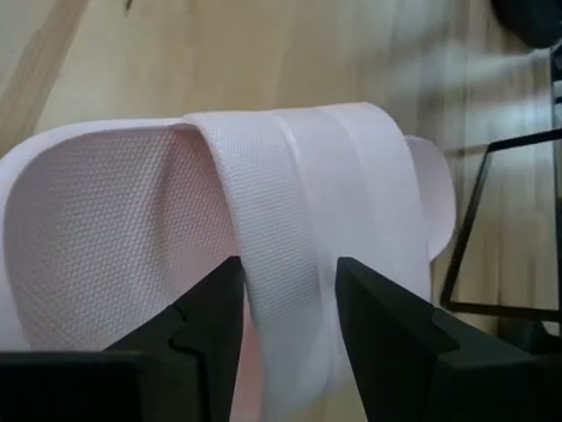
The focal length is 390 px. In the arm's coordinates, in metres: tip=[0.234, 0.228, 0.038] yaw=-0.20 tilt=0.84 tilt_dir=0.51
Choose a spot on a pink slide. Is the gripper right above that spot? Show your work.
Pink slide: pixel (120, 204)
Where the gripper would land: (298, 277)
Gap right in the image ≈ -0.040 m
Gap up in the image ≈ 0.021 m
Image right, in the arm's axes = (cos(yaw), sin(yaw)) = (cos(-0.20), sin(-0.20)) = (0.980, -0.199)
Image up, in the arm's axes = (-sin(yaw), cos(yaw)) = (0.199, 0.980)
Move = gap right × image right + gap up × image up = -0.040 × (0.980, -0.199) + 0.021 × (0.199, 0.980) = (-0.035, 0.029) m
Goal = tip + move = (0.234, 0.228) + (-0.035, 0.029) = (0.199, 0.257) m
Length of the move = √((-0.035)² + 0.029²) = 0.045 m
Lined up (within 0.02 m)? 0.045 ≥ 0.02, so no
